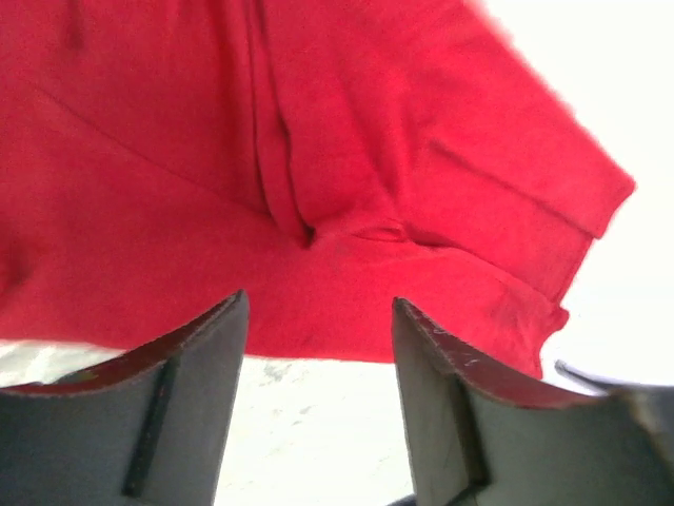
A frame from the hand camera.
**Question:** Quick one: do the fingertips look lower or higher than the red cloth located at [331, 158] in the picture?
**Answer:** Lower.

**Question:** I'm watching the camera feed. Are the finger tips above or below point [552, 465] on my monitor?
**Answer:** Above.

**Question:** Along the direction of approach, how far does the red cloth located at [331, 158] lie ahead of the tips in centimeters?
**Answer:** About 12.4 cm.

